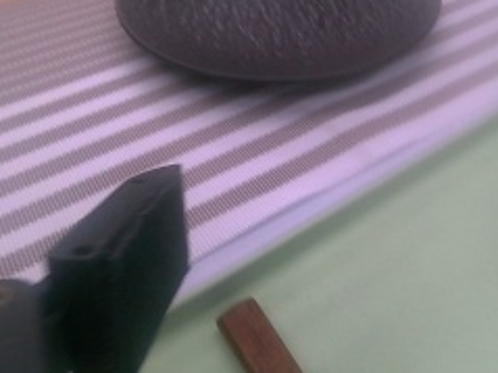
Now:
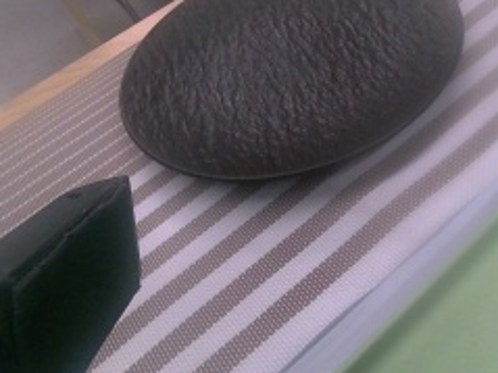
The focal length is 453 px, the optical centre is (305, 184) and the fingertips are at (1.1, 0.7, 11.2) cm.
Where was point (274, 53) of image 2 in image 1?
out of view
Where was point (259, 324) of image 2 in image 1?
[224, 198]
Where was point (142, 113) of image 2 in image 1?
[137, 12]
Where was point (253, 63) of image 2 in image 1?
out of view
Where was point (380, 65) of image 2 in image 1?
[363, 23]
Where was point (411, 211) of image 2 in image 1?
[369, 138]
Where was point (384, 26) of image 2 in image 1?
out of view
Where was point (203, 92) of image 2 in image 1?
[196, 11]
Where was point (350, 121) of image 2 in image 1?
[330, 58]
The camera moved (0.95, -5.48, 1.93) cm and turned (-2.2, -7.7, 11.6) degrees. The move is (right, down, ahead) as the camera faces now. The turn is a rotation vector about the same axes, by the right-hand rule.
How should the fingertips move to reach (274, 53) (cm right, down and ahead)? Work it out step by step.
Match in image 1: out of view, so can't triangulate
Depth by eye: about 29.2 cm
Right of the camera = (x - centre x) * depth / focal length = (274 - 305) * 29.2 / 453 = -2.0 cm
Down from the camera = (y - centre y) * depth / focal length = (53 - 184) * 29.2 / 453 = -8.4 cm
Offset = (right, down, depth) - fingertips = (-2.0, -8.4, 29.2) - (1.1, 0.7, 11.2) = (-3.1, -9.1, 18.0) cm
Between the fingers? no
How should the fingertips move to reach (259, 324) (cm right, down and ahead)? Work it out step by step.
Match in image 1: (224, 198)
Lens distortion: small
Without the rotation = (224, 198) rotated by (2.2, 7.7, -11.6) degrees = (288, 190)
Parallax in y = 190 - 324 = -134 px
Pixels from centre = 190 - 184 = 6 px
Depth = (focal length * move down - pixels from centre * move ahead) / parallax = (453 * (-5.48) - 6 * 1.93) / (-134) = (-2482.44 - 11.58) / (-134) = -2494.02 / (-134) = 18.6 cm
Right of the camera = (x - centre x) * depth / focal length = (259 - 305) * 18.6 / 453 = -1.9 cm
Down from the camera = (y - centre y) * depth / focal length = (324 - 184) * 18.6 / 453 = 5.7 cm
Offset = (right, down, depth) - fingertips = (-1.9, 5.7, 18.6) - (1.1, 0.7, 11.2) = (-3.0, 5.0, 7.4) cm
Between the fingers? no
